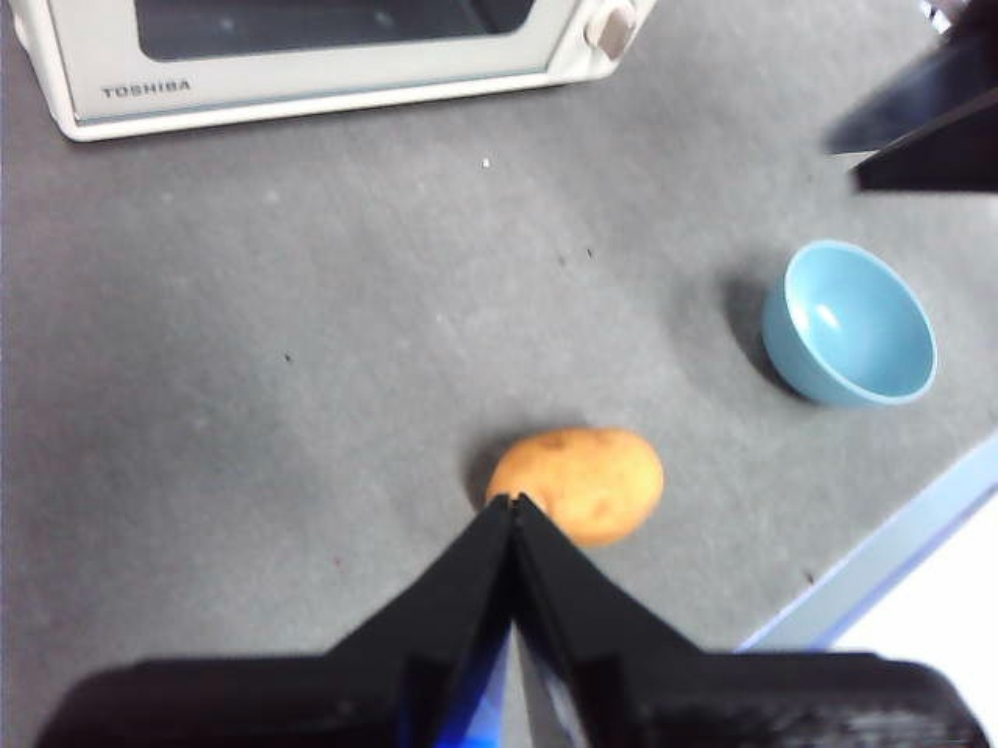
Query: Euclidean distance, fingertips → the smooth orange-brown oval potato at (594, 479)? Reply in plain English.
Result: roughly 236 millimeters
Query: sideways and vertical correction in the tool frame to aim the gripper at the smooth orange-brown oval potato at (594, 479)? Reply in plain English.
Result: It's 41 millimeters right and 102 millimeters down.
